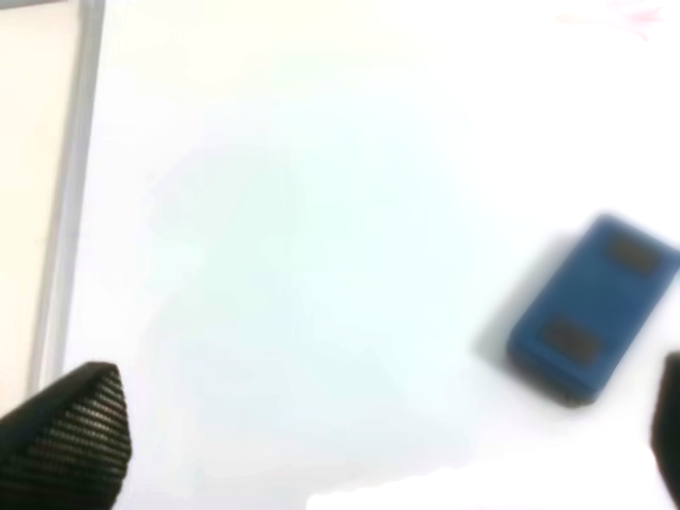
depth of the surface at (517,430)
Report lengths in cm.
35.6 cm
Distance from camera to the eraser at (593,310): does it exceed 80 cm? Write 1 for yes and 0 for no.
0
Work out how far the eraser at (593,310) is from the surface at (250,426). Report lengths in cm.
20.2 cm
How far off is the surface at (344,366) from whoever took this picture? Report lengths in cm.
37.7 cm
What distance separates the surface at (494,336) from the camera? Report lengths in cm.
38.5 cm
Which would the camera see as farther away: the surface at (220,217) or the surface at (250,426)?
the surface at (220,217)
